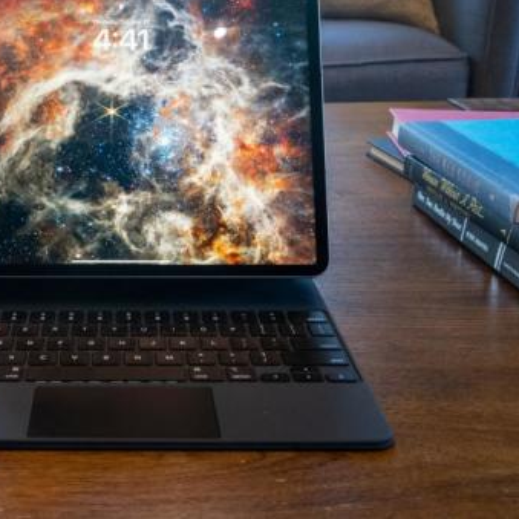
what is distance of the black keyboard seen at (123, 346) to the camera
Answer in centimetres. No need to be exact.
69 centimetres

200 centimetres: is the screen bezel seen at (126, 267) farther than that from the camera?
Nope

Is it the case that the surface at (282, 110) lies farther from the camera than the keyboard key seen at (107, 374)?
Yep

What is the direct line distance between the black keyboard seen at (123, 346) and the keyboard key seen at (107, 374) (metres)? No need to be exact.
0.03 metres

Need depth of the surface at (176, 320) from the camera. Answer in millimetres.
718 millimetres

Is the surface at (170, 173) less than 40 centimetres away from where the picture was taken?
Nope

